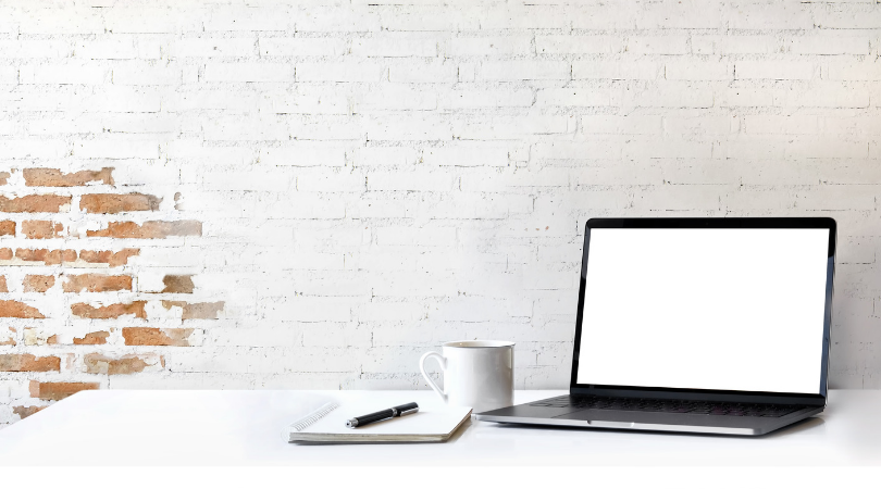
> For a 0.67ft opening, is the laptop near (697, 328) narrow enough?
No.
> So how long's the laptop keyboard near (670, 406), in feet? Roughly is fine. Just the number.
1
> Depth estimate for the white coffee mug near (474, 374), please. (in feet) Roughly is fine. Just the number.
4
